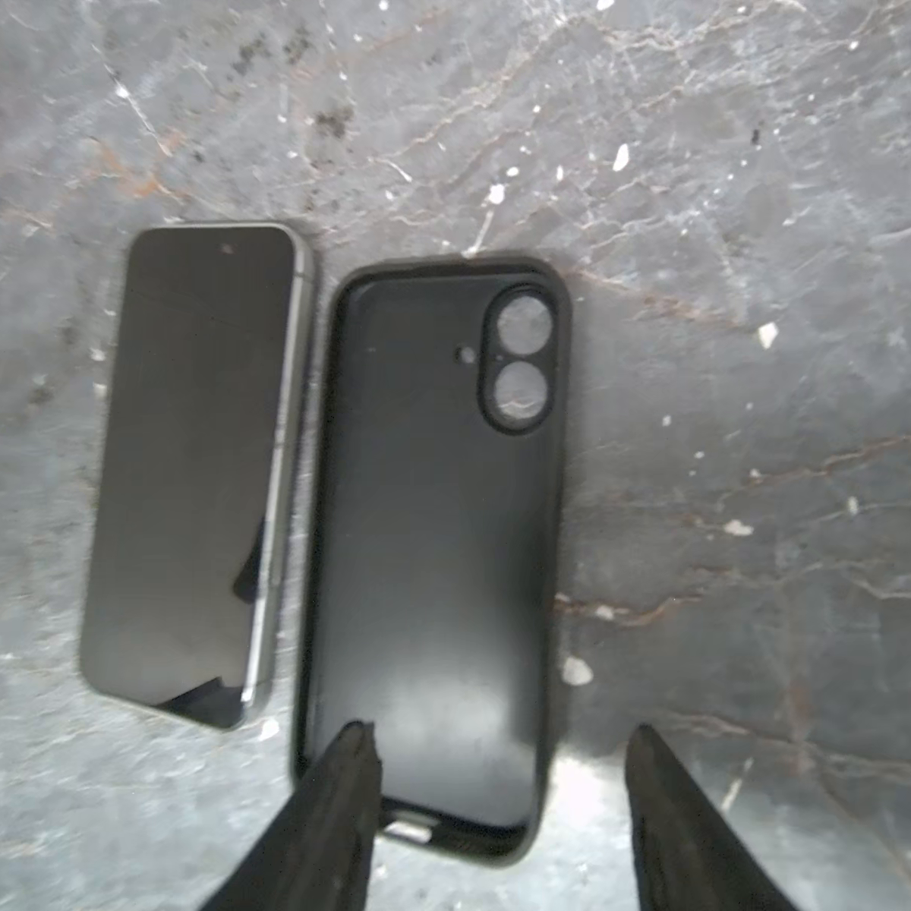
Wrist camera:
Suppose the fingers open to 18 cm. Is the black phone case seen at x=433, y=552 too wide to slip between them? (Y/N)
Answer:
N
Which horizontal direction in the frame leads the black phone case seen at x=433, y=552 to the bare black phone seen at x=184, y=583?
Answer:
left
